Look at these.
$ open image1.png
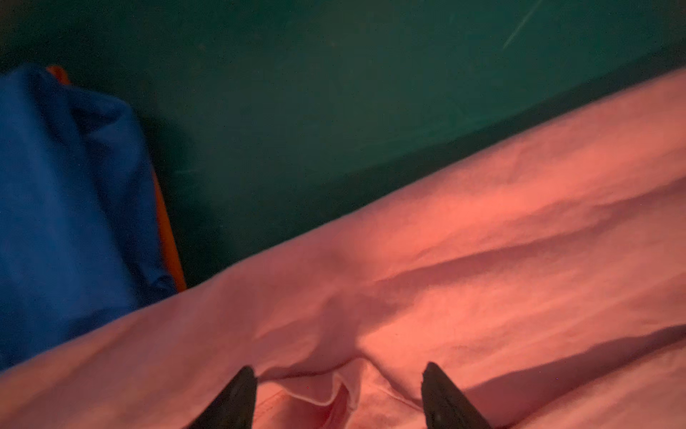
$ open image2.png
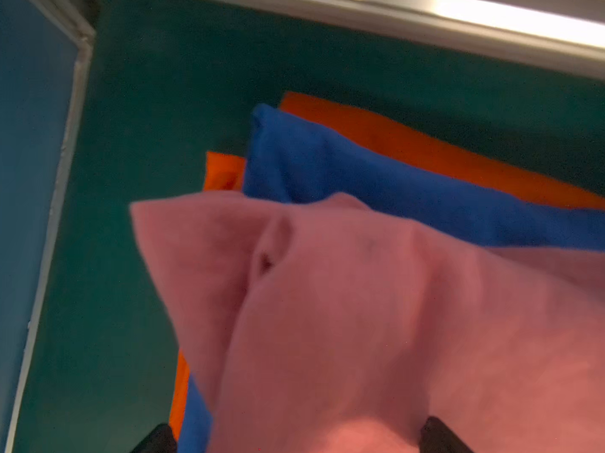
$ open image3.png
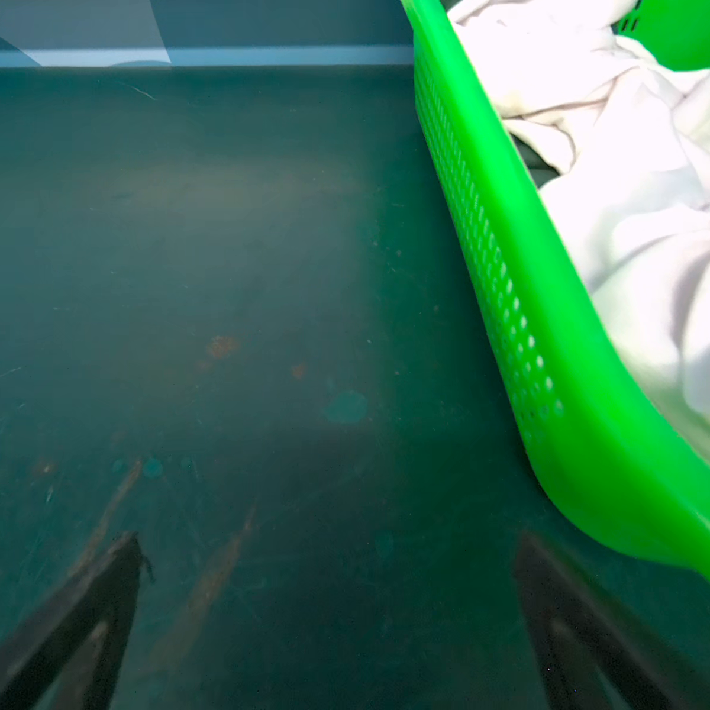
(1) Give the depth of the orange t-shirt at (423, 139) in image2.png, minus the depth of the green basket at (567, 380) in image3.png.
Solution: 79 millimeters
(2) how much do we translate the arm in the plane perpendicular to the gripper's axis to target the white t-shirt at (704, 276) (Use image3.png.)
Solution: 135 millimeters to the right, then 43 millimeters up
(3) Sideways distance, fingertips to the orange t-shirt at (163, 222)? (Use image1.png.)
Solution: 90 millimeters to the left
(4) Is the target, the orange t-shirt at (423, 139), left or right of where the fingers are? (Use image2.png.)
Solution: right
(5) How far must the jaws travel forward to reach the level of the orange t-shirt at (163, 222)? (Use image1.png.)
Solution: 51 millimeters
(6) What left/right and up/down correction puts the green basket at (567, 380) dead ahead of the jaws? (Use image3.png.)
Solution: 55 millimeters to the right, then 41 millimeters up
